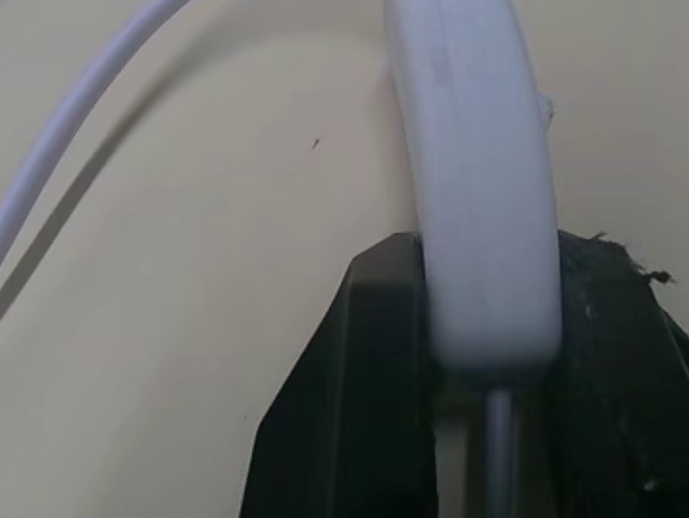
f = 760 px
Q1. Estimate depth: the slim white switch at (472,164). (Unit: mm)
A1. 77

Q2. Tell me how far into the scene the spot at (8,461) sits, measured from the camera. (Unit: mm)
A2. 109

Q3. distance from camera to the spot at (497,303)? (Unit: mm)
A3. 73

Q4. I need to know which is nearer the camera, the spot at (2,230) or the spot at (670,285).
A4. spot at (670,285)

Q5. Which is more close to camera, the spot at (507,413) or the spot at (218,430)?
A5. spot at (507,413)

Q6. Compute the depth of the spot at (322,118) in camera coordinates. (Unit: mm)
A6. 124

